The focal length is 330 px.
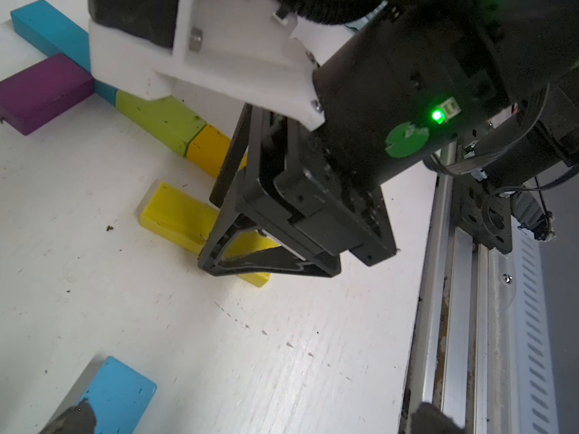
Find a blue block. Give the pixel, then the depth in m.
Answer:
[118, 402], 0.141 m

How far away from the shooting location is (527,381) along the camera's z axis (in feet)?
0.95

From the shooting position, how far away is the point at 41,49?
0.23 metres

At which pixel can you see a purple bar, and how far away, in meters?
(38, 93), 0.196 meters

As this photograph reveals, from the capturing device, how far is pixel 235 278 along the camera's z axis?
0.703 feet

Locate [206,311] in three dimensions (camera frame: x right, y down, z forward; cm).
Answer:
(-5.2, 5.5, 19.5)

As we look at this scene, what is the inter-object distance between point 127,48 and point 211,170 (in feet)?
0.46

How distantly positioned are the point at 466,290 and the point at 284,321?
19.1 centimetres

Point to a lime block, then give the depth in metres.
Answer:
[162,121], 0.230 metres

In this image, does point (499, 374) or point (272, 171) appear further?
point (499, 374)

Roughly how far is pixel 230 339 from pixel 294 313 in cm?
5.0

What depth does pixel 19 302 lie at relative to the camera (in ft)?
0.49

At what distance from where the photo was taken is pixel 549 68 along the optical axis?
111 mm

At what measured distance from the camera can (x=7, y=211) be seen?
168 millimetres

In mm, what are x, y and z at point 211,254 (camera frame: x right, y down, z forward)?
(-46, 21, 184)

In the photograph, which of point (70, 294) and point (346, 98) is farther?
point (70, 294)

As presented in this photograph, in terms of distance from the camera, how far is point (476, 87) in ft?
0.41

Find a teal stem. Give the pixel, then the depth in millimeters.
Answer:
(48, 30), 222 millimeters

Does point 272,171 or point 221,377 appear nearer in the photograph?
point 272,171

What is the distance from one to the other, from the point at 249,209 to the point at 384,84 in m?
0.07

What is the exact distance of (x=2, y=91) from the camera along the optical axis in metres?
0.18
